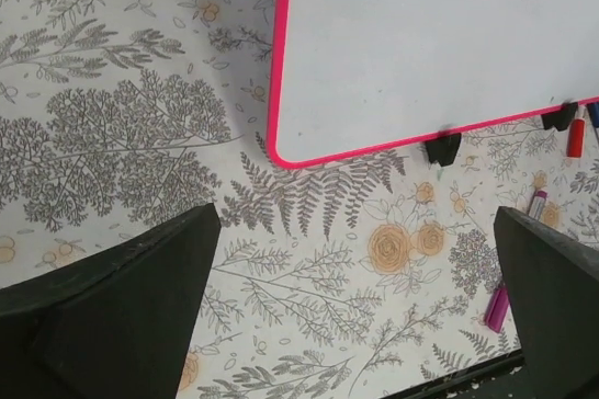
**Question:** Which side edge of the frame is the whiteboard at (483,4) farthest from: right or left?
**Answer:** left

**Question:** Hit the pen at (596,114) from its right side, as seen in the image: would it move toward the picture's middle?
**Answer:** yes

